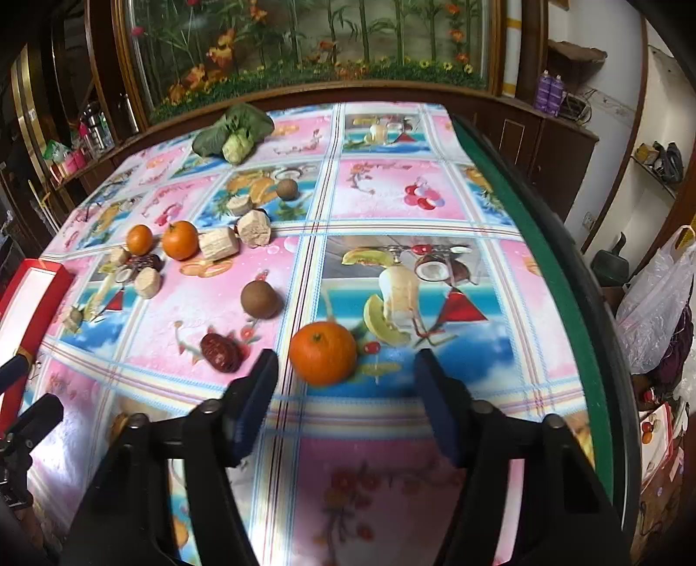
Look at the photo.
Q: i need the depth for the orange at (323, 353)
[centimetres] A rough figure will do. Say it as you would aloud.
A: twelve centimetres
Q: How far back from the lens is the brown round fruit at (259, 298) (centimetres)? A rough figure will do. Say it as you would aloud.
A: fifteen centimetres
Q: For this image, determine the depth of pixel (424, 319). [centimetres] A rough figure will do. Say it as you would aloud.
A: sixteen centimetres
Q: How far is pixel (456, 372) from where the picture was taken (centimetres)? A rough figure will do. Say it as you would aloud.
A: thirteen centimetres
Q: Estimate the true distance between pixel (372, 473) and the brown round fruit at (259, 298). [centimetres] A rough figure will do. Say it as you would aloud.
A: eleven centimetres
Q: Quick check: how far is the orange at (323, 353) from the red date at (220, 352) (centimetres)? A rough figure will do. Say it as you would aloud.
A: six centimetres
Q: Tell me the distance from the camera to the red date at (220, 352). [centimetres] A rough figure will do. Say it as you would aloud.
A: fourteen centimetres
